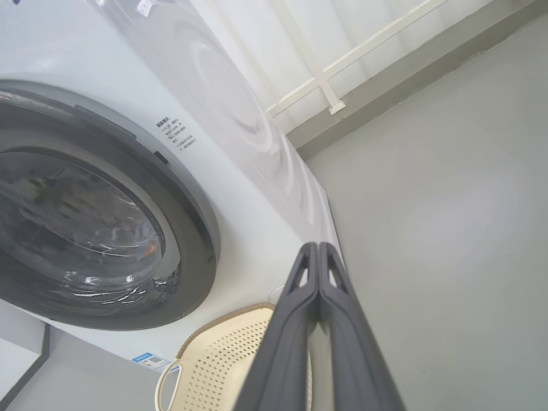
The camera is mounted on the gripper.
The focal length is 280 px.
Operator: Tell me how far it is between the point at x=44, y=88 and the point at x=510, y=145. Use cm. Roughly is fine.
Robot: 90 centimeters.
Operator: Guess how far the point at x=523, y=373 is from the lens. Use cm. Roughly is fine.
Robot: 33 centimeters.
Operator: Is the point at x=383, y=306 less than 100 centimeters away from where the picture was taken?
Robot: Yes.
